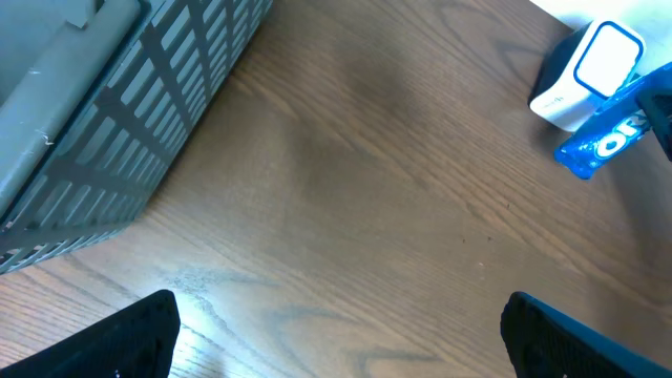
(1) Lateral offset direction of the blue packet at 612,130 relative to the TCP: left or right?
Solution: Right.
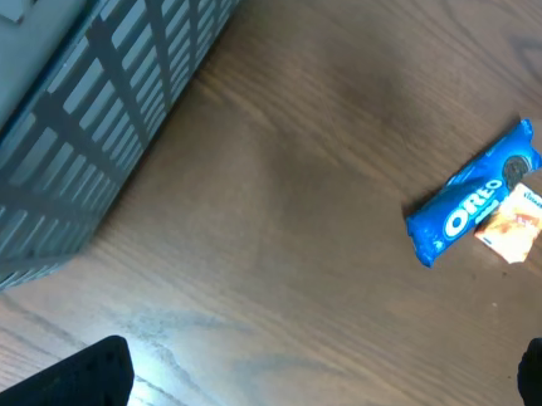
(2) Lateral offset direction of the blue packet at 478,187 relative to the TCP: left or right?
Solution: Right.
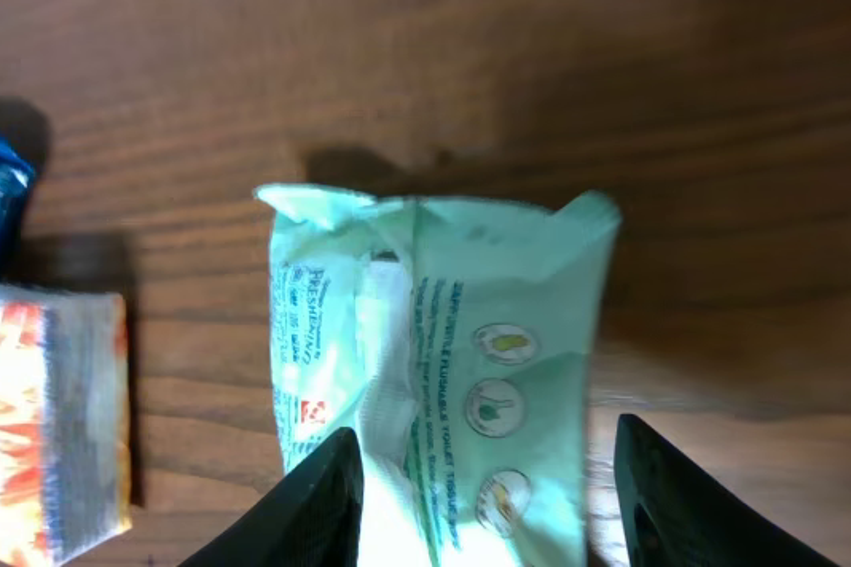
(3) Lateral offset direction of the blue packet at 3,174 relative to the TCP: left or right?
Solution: Left.
